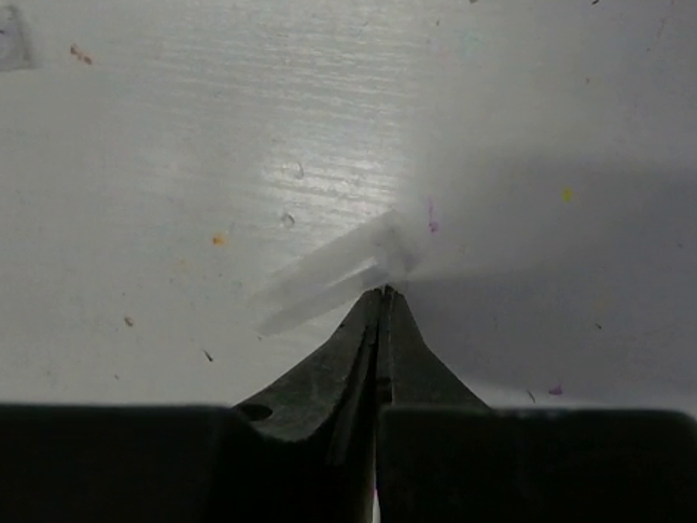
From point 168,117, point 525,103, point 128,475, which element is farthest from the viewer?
point 168,117

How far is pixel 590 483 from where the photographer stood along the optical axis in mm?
31

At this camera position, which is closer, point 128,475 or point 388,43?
point 128,475

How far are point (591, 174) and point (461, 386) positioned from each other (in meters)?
0.063

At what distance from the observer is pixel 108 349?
0.186 meters

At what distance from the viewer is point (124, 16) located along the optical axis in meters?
0.138

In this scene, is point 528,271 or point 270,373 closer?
point 528,271

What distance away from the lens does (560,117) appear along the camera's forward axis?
0.120 m

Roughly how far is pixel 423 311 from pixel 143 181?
0.264 ft

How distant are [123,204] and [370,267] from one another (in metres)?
0.069

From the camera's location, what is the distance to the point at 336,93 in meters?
0.131

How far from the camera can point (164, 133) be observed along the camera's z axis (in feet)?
0.486

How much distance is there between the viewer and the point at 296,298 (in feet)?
0.519

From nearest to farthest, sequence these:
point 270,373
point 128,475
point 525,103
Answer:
point 128,475 → point 525,103 → point 270,373

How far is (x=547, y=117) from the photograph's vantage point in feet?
0.395

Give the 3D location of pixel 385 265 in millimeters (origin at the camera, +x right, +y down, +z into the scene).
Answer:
(9, 1, 147)

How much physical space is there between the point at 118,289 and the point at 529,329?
11.6 centimetres

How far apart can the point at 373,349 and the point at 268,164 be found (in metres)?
0.059

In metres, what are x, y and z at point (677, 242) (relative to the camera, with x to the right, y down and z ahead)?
(0.074, -0.004, 0.124)

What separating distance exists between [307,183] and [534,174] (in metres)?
0.054

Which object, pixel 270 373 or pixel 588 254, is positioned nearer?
pixel 588 254

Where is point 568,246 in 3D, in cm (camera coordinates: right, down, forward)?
(5.1, -0.3, 13.1)

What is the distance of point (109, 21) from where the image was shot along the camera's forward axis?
5.49 inches
